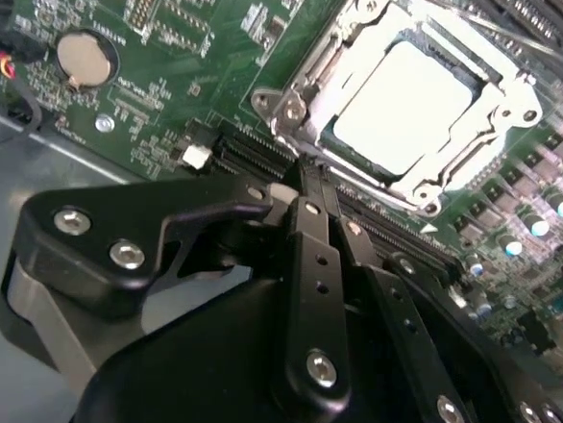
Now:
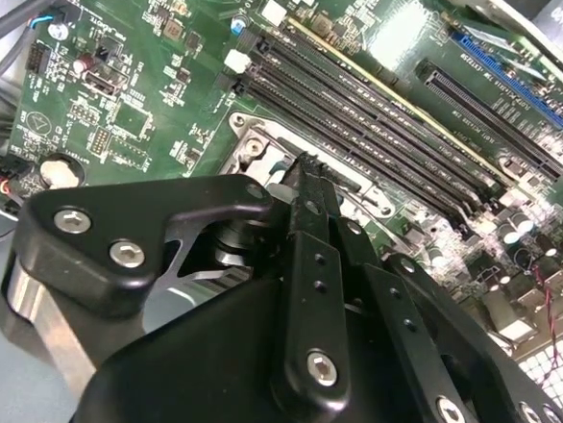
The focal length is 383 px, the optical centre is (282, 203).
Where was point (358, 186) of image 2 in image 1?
[499, 77]
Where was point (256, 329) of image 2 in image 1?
on the gripper
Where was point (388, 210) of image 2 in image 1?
[533, 114]
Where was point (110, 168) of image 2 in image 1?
[154, 54]
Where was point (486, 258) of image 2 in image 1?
out of view
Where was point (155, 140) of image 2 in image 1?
[221, 4]
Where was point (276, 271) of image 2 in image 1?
on the gripper
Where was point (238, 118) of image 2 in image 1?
out of view
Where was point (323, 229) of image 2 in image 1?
on the gripper
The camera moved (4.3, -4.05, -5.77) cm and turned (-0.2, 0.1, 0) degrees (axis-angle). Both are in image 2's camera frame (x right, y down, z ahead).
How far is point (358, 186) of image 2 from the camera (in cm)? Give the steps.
Match in image 1: (499, 77)
Lens distortion: small
Without the rotation = (499, 77) rotated by (0.2, -0.1, 0) degrees = (498, 76)
Shift in x = 498 - 358 = 140 px
Pixels from centre = 498 - 282 = 216 px
Depth = (focal length * move right - pixels from centre * move ahead) / shift = (383 * 4.3 - 216 * (-5.77)) / 140 = (1646.9 - (-1246.32)) / 140 = 2893.22 / 140 = 20.7 cm
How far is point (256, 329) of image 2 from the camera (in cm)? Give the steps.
Match in image 1: it moves with the camera, so can't triangulate
Depth ≈ 7.3 cm
